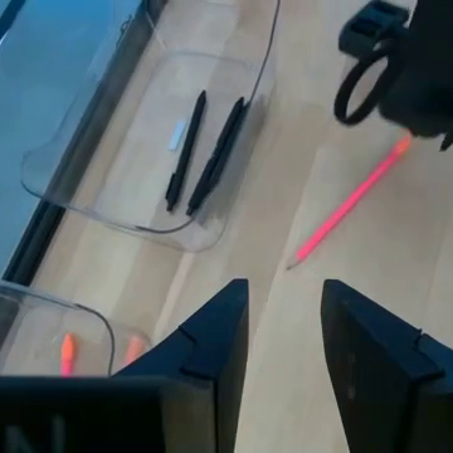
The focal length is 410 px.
Would you say my fingertips are to the left of the pen at (178,178)?
1. Yes
2. No
2
Moving the pink pencil at (402,146) horizontally to reach the pen at (178,178): right or left?
1. left
2. right
1
